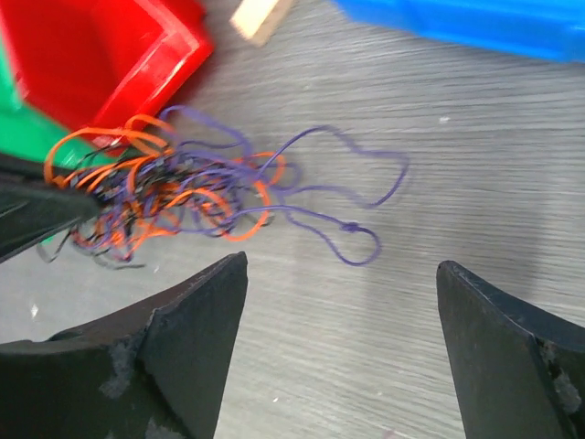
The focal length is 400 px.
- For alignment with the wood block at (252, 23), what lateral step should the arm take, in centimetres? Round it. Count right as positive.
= -6
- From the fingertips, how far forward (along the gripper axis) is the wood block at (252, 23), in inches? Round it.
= 7
